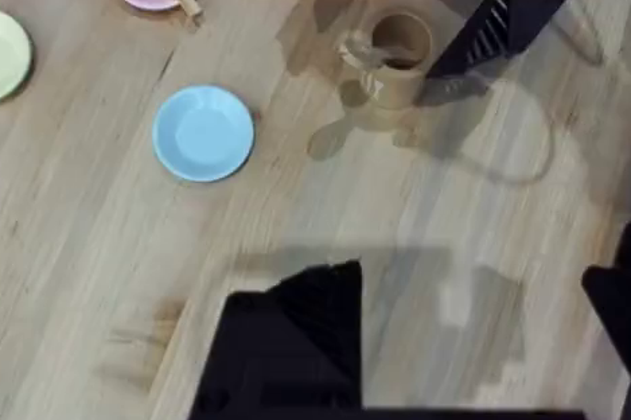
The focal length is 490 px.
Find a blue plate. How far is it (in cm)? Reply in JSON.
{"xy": [203, 123], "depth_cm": 39.8}
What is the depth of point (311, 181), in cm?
40.3
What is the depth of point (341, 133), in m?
0.409
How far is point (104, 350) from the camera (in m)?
0.377
